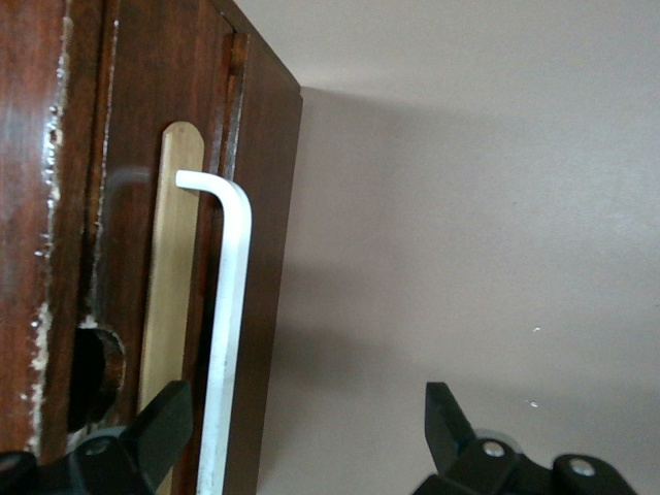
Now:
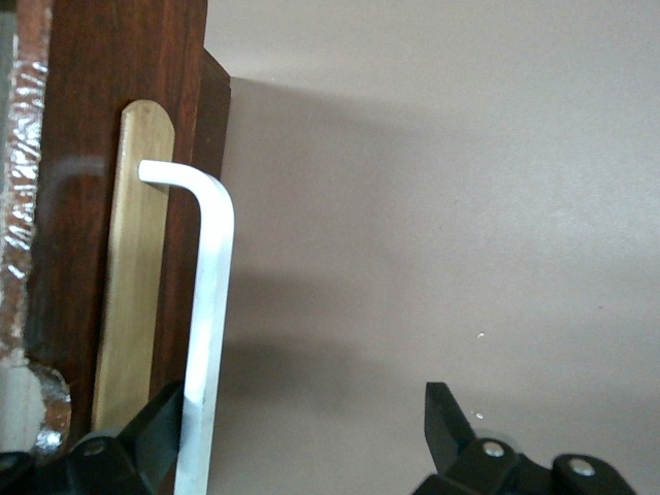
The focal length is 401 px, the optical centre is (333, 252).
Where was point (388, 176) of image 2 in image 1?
[448, 177]
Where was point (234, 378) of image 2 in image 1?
[304, 362]
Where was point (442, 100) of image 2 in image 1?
[501, 104]
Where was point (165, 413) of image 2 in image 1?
on the gripper
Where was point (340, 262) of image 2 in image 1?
[403, 257]
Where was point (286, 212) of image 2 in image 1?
[351, 211]
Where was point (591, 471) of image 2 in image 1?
on the gripper
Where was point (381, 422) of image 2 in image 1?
hidden
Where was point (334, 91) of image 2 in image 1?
[397, 97]
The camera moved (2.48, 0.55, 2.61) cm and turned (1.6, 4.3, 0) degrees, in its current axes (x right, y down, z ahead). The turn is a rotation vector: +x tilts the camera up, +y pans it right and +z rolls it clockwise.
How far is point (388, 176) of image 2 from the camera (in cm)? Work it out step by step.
Match in image 1: (448, 177)
Lens distortion: small
With the camera's turn undone = (448, 177) rotated by (-1.6, -4.3, 0) degrees = (416, 190)
Parallax in x = 416 - 388 = 28 px
Pixels from centre = 416 - 333 = 83 px
Depth = (focal length · move right - pixels from centre · move ahead) / parallax = (401 · 2.48 - 83 · 2.61) / 28 = (994.48 - 216.63) / 28 = 777.85 / 28 = 27.8 cm
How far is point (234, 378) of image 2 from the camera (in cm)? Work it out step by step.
Match in image 1: (304, 362)
Lens distortion: small
With the camera's turn undone = (304, 362) rotated by (-1.6, -4.3, 0) degrees = (273, 375)
Parallax in x = 273 - 234 = 39 px
Pixels from centre = 273 - 333 = -60 px
Depth = (focal length · move right - pixels from centre · move ahead) / parallax = (401 · 2.48 - (-60) · 2.61) / 39 = (994.48 - (-156.6)) / 39 = 1151.08 / 39 = 29.5 cm
